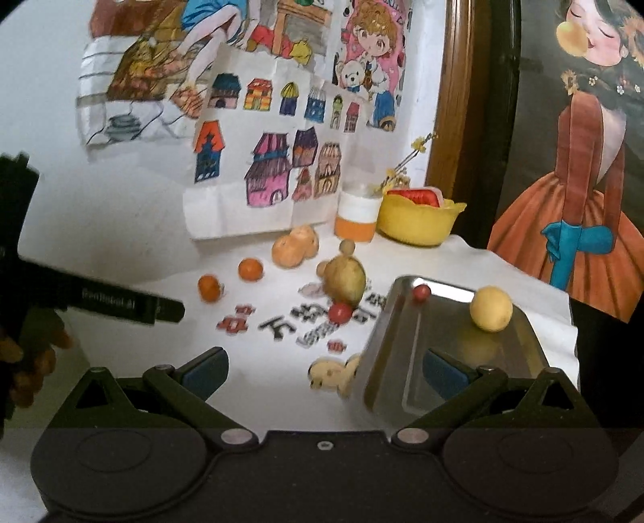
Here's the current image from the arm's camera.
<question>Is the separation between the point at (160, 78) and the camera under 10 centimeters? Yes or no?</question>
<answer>No.</answer>
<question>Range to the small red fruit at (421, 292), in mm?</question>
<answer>394 millimeters.</answer>
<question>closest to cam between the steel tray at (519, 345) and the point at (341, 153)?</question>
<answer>The steel tray at (519, 345).</answer>
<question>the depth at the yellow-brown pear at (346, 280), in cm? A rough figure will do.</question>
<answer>35 centimeters.</answer>
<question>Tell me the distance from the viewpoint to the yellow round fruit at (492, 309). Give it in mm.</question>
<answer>323 millimeters.</answer>
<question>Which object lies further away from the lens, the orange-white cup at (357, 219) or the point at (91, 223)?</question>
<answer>The orange-white cup at (357, 219).</answer>
